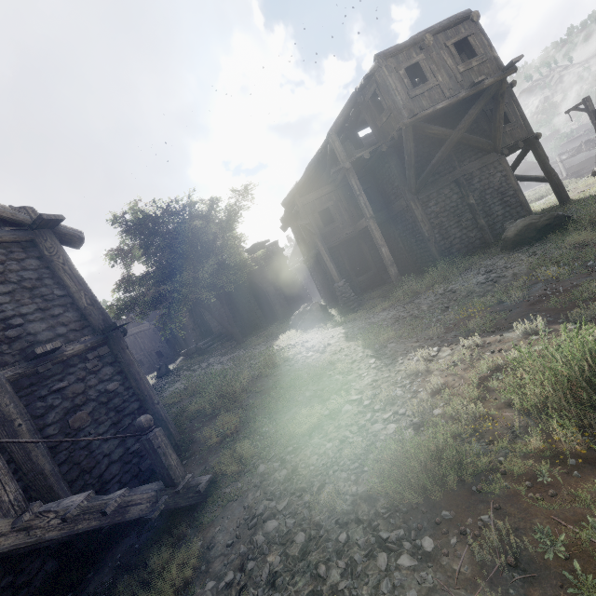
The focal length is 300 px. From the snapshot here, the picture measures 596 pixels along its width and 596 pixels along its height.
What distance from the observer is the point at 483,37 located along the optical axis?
1248cm

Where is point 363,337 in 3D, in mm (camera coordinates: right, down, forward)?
(2016, 1215, 9148)

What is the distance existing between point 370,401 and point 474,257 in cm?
1037

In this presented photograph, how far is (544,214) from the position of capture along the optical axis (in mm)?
11039

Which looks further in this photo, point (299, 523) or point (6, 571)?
point (6, 571)

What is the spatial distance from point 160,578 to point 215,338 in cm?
2348

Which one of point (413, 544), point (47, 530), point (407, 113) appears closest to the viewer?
point (413, 544)

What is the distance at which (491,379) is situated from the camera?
4508mm

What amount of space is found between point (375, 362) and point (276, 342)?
8.00 metres

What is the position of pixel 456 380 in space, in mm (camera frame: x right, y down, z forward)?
(2770, 1438, 5199)

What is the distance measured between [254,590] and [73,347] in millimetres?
5986

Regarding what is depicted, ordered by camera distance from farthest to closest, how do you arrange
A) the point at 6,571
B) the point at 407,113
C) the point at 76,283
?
the point at 407,113 > the point at 76,283 > the point at 6,571

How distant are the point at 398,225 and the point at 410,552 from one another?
1609 cm

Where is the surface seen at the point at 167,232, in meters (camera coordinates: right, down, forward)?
(-7.64, -3.83, 17.41)

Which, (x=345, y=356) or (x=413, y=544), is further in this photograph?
(x=345, y=356)

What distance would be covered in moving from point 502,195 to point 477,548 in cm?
1660

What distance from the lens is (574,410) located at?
326 cm

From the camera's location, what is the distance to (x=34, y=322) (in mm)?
6289

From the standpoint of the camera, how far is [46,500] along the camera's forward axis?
520cm

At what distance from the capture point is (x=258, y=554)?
12.2ft

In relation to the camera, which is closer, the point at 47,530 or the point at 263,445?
the point at 47,530

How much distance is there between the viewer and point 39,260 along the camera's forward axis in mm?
6945

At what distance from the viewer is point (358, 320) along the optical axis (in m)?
12.0
